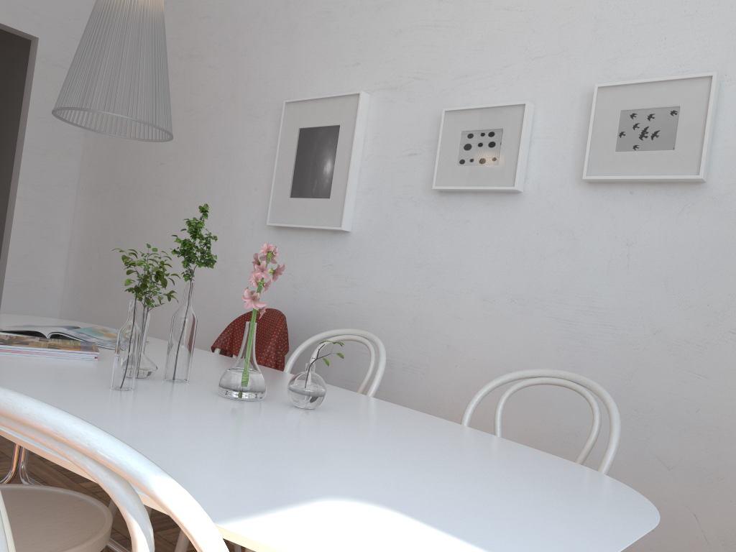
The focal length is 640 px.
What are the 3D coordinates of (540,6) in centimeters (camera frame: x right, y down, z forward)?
(54, -88, 199)

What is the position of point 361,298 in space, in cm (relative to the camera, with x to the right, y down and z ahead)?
(-3, 4, 235)

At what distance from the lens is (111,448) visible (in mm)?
506

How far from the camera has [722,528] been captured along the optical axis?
5.09ft

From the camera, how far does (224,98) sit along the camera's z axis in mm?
2994

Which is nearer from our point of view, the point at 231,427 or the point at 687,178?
the point at 231,427

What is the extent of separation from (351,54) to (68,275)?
92.1 inches

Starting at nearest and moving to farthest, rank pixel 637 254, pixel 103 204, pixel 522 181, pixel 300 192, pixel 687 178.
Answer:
pixel 687 178 < pixel 637 254 < pixel 522 181 < pixel 300 192 < pixel 103 204

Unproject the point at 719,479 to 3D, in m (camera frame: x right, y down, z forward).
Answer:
(0.86, 0.47, 1.56)

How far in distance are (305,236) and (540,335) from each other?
107cm

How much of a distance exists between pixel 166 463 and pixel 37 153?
338cm

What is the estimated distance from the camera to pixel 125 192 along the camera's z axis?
349 centimetres

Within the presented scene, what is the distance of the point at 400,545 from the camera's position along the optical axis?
0.70 meters

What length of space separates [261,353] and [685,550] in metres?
1.36

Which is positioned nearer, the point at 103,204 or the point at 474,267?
the point at 474,267

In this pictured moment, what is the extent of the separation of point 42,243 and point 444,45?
271 centimetres

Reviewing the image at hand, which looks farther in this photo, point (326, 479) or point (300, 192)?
point (300, 192)

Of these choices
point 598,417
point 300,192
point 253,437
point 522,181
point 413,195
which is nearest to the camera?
point 253,437

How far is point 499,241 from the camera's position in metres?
2.01

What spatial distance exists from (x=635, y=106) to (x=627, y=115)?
1.2 inches

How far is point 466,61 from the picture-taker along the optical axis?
7.05 ft

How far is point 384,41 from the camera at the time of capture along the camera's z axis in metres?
2.39

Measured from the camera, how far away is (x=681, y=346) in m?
1.65
